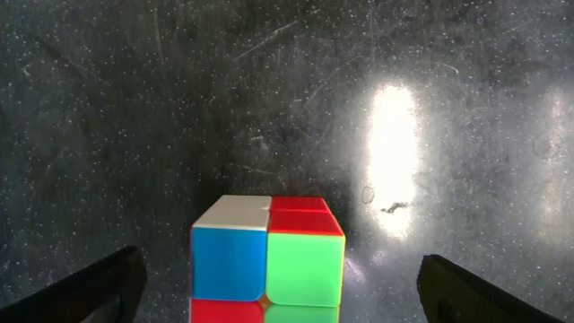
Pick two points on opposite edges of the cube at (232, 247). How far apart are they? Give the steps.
True span ~ 2.5 cm
Edge pixels: (191, 246), (266, 249)
Span in the image = sqrt((266 - 191)**2 + (249 - 246)**2) = 75 px
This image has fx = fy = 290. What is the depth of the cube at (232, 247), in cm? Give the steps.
Depth = focal length * true span / span in the image = 290 * 2.5 / 75 = 9.7 cm
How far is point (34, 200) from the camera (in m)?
0.151
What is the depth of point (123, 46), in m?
0.145
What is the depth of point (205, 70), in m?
0.146
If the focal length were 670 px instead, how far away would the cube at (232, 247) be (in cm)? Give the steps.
Depth = focal length * true span / span in the image = 670 * 2.5 / 75 = 22.3 cm
